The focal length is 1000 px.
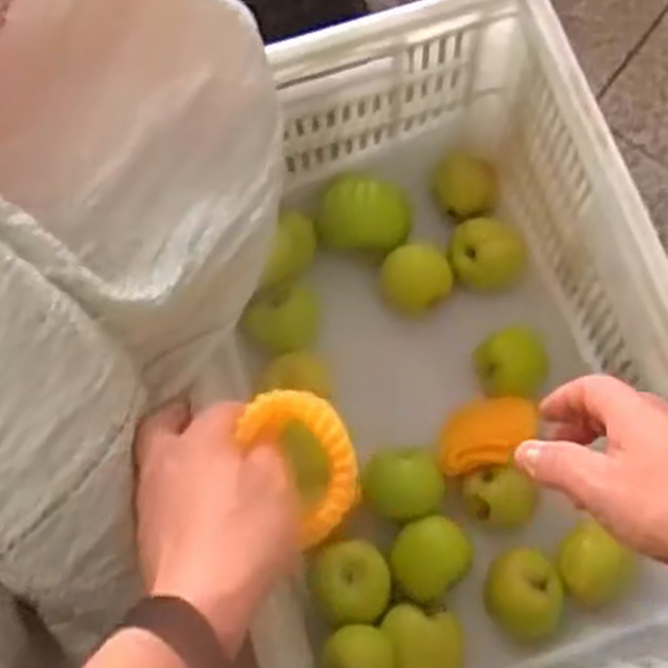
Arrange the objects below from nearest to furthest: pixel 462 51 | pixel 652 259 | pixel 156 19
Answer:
pixel 156 19
pixel 652 259
pixel 462 51

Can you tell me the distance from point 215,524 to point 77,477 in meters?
0.099

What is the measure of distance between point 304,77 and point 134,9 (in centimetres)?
16.7

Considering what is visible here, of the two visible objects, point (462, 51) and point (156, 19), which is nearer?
point (156, 19)

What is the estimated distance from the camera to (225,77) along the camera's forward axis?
567 mm

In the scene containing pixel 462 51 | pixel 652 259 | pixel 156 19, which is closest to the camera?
pixel 156 19

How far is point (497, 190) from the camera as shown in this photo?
2.766 ft

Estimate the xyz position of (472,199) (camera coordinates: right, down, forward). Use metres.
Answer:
(0.119, -0.116, 0.850)

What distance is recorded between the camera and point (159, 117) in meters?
0.556

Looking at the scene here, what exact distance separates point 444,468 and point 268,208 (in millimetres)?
293

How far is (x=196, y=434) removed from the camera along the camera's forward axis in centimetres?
53.1

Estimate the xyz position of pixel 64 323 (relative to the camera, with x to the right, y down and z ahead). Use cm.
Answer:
(-13.8, -0.7, 51.5)

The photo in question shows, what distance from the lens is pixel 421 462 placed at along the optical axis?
80.2cm

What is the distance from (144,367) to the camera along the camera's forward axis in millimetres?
582

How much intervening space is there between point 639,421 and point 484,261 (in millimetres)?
371

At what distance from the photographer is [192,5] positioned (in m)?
0.557

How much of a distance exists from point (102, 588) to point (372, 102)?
402 millimetres

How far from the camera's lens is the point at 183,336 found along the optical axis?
23.27 inches

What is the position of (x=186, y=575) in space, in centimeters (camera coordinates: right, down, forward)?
(-6.7, 10.8, 46.9)

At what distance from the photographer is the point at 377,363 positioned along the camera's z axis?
88.0 centimetres

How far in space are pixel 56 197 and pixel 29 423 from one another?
4.81 inches
